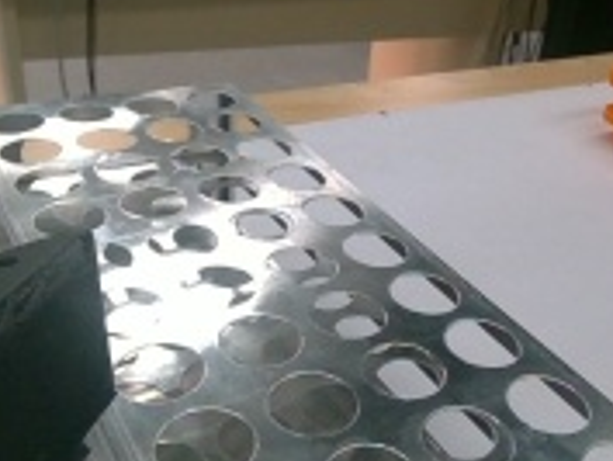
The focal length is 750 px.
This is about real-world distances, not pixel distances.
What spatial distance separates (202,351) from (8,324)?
9.9cm

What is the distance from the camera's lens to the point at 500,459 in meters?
0.148

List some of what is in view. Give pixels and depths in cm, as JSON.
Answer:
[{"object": "metal rack", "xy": [358, 348], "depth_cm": 17.6}]

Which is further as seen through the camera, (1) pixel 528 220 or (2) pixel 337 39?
(2) pixel 337 39

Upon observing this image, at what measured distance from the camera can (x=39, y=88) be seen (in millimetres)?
1599

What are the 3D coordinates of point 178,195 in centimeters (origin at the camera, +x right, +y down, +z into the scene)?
(-3.8, -1.0, 23.2)

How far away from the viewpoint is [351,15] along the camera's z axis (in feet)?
5.909

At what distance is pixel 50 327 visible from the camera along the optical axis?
8.0 centimetres

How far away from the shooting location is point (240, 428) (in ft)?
0.498

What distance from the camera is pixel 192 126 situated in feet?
0.913

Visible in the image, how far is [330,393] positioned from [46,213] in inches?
4.21

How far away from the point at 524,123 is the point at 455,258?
7.55 inches

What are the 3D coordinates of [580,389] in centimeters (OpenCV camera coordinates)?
(6.4, 3.7, 16.9)

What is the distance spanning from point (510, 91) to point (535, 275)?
1.040ft

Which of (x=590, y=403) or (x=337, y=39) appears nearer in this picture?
(x=590, y=403)

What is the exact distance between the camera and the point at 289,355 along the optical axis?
0.172 meters

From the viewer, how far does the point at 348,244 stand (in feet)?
0.708

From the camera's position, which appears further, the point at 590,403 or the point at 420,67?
the point at 420,67
